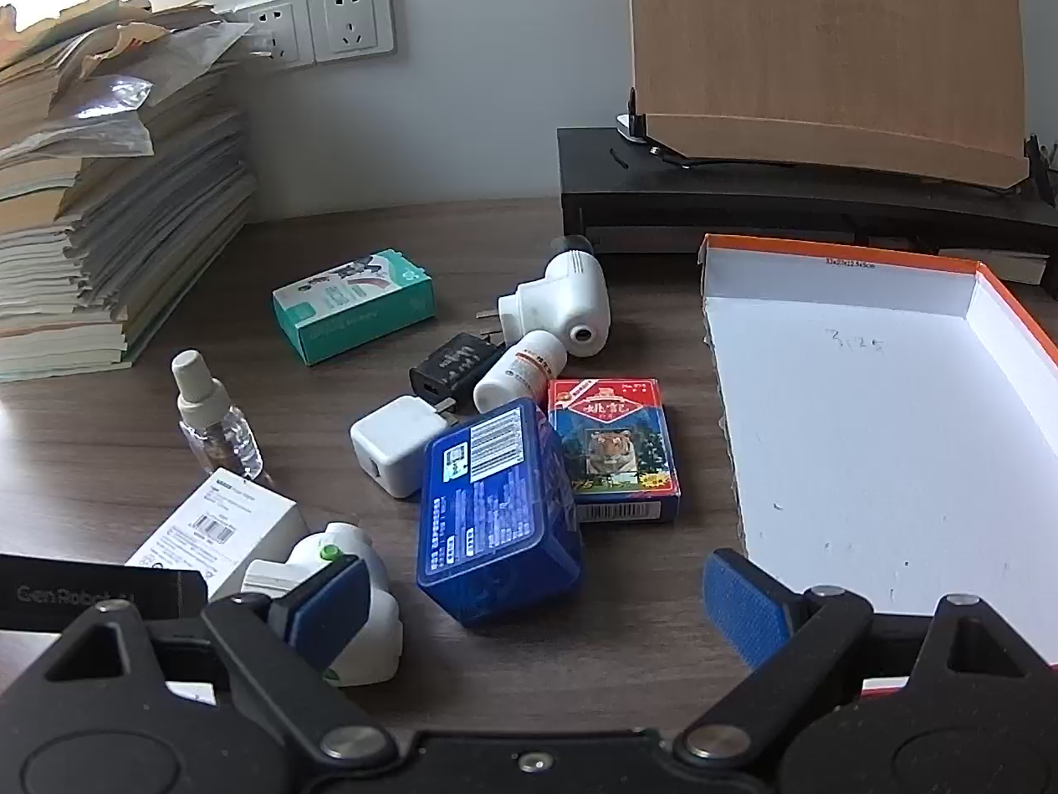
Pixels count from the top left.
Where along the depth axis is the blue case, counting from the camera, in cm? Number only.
23.9

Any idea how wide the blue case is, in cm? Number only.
6.5

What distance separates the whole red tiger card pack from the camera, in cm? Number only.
29.8

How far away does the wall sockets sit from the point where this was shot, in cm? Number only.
51.0

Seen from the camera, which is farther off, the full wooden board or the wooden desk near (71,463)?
full wooden board

